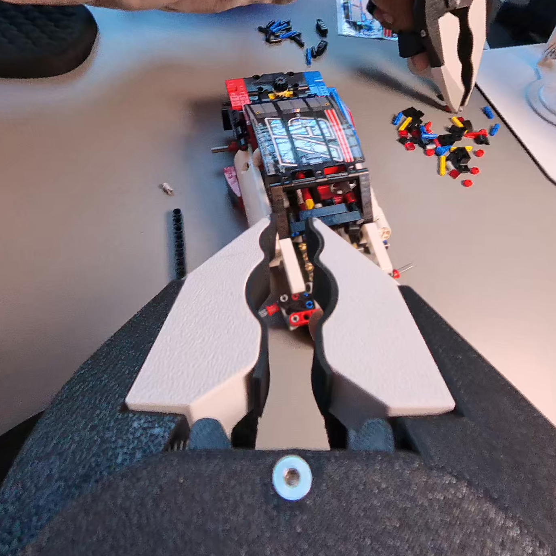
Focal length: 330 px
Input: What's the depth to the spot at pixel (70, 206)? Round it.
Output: 28 cm
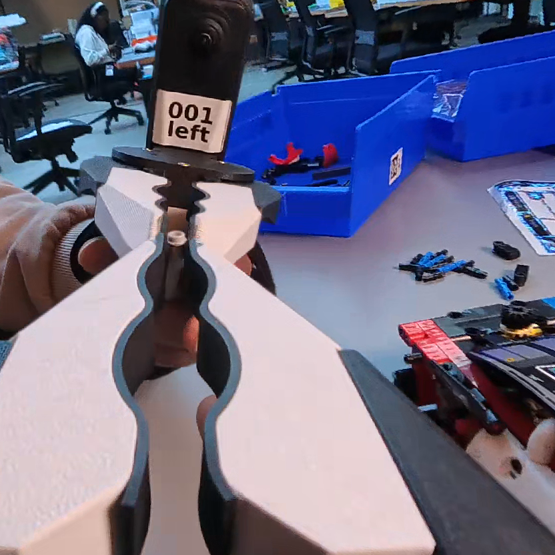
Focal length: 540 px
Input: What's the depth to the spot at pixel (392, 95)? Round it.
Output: 72 cm
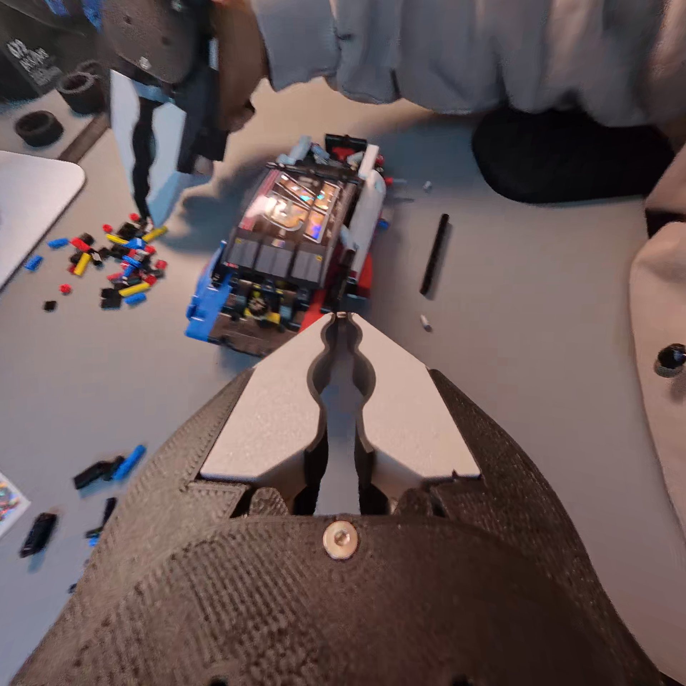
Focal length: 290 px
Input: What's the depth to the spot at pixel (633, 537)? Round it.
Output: 18 cm
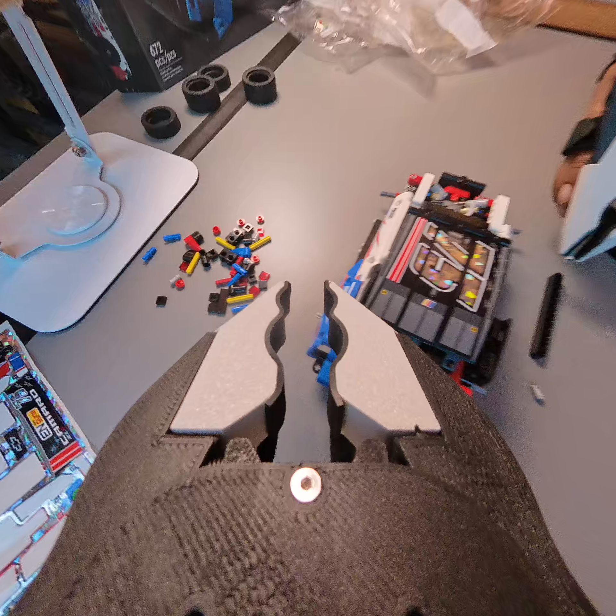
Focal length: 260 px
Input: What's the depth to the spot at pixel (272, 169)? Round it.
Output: 30 cm
